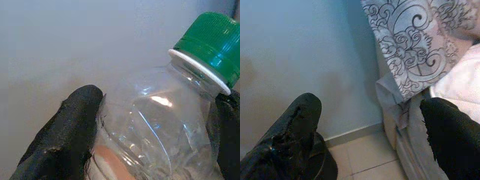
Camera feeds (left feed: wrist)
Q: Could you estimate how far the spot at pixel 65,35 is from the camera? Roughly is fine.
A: 29 centimetres
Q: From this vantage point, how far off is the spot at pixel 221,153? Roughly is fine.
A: 8 centimetres
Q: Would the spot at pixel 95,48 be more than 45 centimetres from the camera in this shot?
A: no
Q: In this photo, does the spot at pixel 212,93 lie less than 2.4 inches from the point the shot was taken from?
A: no
